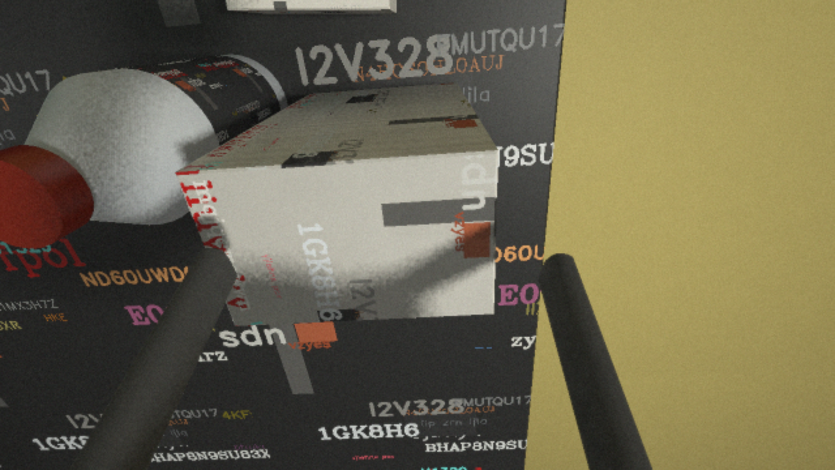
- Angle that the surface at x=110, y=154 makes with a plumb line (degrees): 30
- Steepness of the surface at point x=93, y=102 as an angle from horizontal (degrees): 60
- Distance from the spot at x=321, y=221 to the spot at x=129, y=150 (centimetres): 7.9
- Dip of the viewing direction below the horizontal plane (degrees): 62
